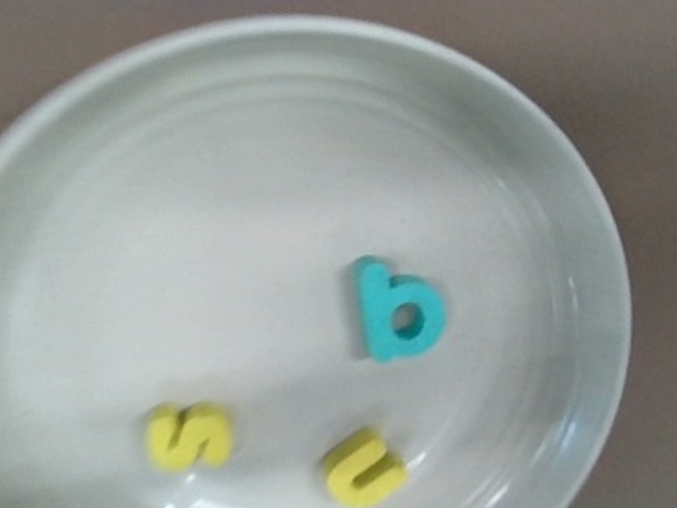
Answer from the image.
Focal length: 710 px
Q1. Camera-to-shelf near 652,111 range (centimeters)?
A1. not in frame

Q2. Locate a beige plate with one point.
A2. 0,204

